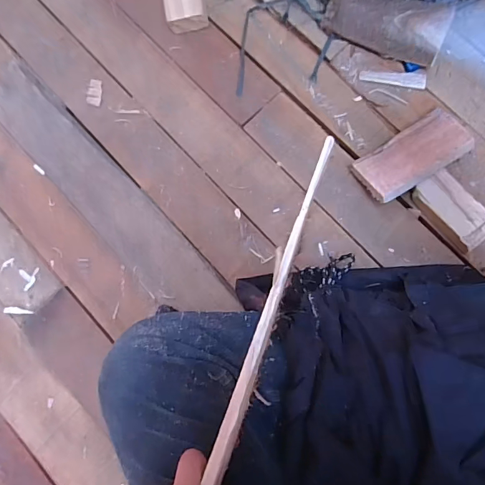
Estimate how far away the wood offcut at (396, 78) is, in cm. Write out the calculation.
Endpoints: (359, 79), (426, 79)
Actual span ~ 10.1 cm
Span in pixels = 426 - 359 = 67 px
Focal length ~ 400 px
Distance = focal length * actual span / span in pixels = 400 * 10.1 / 67 = 60.3 cm
